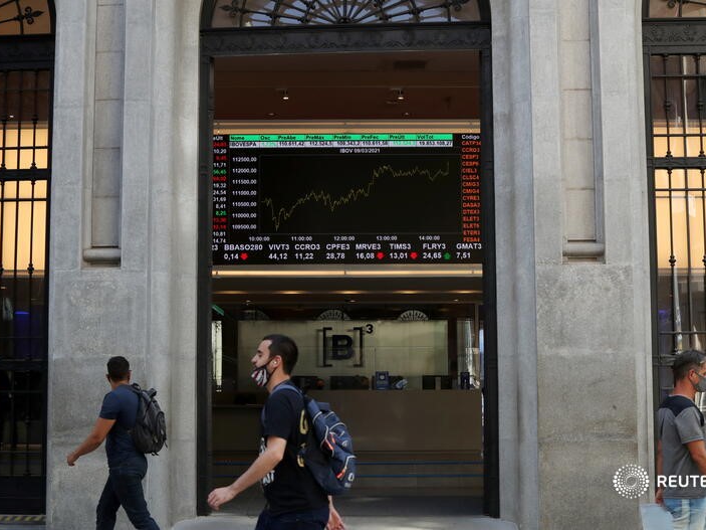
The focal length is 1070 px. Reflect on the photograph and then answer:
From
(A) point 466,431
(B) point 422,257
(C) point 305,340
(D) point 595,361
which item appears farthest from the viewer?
(C) point 305,340

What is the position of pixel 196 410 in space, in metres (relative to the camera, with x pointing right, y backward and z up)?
(-1.68, -11.50, -1.56)

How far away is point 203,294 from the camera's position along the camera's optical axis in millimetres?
11754

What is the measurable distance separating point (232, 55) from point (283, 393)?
6736 millimetres

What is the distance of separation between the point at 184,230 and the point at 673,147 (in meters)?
5.41

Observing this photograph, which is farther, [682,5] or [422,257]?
[422,257]

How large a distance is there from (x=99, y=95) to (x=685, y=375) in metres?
6.83

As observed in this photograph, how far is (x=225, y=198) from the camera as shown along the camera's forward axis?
573 inches

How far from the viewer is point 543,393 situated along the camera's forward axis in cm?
1056

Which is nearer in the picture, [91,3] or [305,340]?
[91,3]

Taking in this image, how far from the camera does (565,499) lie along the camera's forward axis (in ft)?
34.2

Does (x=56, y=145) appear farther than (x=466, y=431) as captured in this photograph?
No

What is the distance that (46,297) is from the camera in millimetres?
11970

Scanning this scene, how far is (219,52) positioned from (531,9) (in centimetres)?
352

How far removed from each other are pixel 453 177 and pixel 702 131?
4064 millimetres

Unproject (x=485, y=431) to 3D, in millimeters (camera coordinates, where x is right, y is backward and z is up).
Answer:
(1415, -11451, -1780)

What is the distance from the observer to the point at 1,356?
12075 mm

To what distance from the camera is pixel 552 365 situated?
10.6 meters

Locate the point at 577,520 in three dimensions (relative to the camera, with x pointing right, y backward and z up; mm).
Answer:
(2180, -10391, -2472)

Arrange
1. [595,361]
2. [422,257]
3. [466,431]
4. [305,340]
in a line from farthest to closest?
[305,340]
[466,431]
[422,257]
[595,361]

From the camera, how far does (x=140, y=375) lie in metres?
10.8

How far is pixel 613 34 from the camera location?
10.9 m

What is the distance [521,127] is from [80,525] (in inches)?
237
